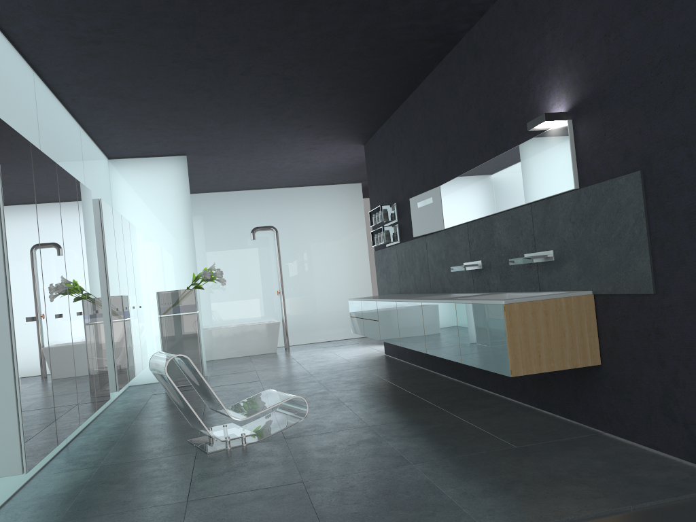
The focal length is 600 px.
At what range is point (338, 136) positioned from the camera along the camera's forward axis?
10.0 meters

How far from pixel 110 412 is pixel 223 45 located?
184 inches

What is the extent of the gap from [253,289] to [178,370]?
16.4 ft

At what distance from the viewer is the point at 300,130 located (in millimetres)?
9402

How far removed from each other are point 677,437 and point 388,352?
6.90 metres

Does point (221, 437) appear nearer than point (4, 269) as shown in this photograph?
No

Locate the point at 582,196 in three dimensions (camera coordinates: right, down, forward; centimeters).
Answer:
(176, -58, 452)

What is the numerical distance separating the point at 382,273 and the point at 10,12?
6.77m

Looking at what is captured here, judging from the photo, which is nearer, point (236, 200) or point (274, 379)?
point (274, 379)

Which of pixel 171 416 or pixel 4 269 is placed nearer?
pixel 4 269

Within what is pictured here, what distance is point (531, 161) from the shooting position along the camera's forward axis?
17.0ft

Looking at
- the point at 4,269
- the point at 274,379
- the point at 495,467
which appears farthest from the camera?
the point at 274,379

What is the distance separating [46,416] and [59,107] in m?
4.29

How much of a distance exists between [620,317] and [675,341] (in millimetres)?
536

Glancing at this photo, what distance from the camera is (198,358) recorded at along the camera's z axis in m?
9.39

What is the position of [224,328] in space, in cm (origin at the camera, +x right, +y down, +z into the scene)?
(-263, 116, 1285)

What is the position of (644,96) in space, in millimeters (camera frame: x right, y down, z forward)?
(1878, -1125, 3824)

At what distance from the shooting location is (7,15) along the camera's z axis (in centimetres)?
496

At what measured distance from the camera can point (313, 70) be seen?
6880 millimetres

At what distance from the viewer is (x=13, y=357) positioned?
12.1 ft

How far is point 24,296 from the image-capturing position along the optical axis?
3.93 metres

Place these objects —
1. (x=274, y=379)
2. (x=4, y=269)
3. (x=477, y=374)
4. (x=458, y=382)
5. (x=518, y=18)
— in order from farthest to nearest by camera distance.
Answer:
(x=274, y=379) → (x=458, y=382) → (x=477, y=374) → (x=518, y=18) → (x=4, y=269)

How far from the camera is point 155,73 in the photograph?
6494 mm
